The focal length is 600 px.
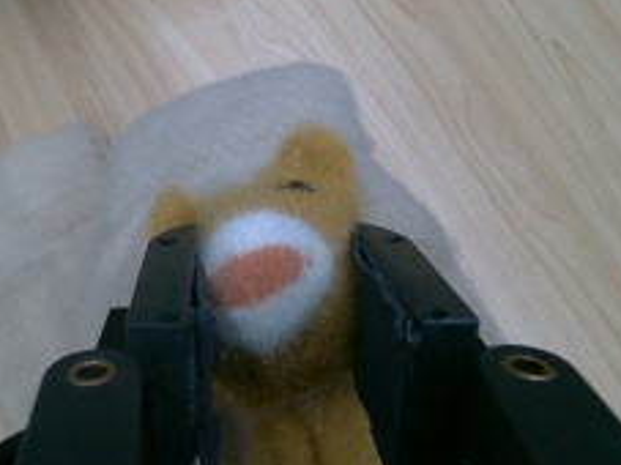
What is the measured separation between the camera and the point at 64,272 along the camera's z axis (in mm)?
228

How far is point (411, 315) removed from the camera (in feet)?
0.247

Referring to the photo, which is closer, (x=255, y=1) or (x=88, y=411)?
(x=88, y=411)

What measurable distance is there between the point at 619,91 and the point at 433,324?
303mm

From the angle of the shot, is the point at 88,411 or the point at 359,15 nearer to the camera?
the point at 88,411

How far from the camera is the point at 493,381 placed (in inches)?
2.74

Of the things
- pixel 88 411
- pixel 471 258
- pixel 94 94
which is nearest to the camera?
pixel 88 411

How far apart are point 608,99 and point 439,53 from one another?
9.0 cm

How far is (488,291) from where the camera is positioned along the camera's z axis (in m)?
0.273

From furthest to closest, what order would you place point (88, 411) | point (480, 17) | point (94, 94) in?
point (480, 17)
point (94, 94)
point (88, 411)

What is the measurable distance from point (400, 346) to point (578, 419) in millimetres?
20

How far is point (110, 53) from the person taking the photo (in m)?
0.264

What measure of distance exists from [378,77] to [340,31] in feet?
0.100

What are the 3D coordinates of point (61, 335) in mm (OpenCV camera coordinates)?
(-97, 40, 220)

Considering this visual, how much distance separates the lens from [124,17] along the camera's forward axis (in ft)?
0.892

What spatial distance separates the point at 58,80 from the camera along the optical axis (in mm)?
253

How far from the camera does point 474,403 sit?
0.073 m

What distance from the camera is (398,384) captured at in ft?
0.251

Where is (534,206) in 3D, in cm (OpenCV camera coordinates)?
(10.2, -1.2, 29.3)

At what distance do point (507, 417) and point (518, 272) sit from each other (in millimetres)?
228

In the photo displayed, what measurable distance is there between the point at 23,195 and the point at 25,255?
0.026 meters

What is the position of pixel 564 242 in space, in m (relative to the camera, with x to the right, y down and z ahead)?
(0.115, 0.004, 0.291)

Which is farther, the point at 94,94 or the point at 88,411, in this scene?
the point at 94,94
